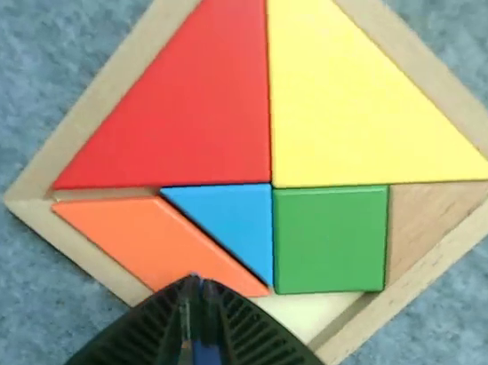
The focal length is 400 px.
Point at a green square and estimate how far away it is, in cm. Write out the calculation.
Pixel: (331, 238)
Edge pixels: (273, 241), (385, 238)
Span in pixels = sqrt((385 - 273)^2 + (241 - 238)^2) = 112 px
Real span ≈ 3.5 cm
Distance = focal length * real span / span in pixels = 400 * 3.5 / 112 = 12.5 cm
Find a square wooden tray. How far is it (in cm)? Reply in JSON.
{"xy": [86, 120], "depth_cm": 11.9}
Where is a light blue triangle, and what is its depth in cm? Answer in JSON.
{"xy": [233, 218], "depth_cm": 12.5}
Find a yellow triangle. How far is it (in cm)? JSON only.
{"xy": [348, 107], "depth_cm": 11.6}
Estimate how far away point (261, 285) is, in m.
0.131
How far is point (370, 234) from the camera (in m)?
0.125
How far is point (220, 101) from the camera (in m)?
0.116
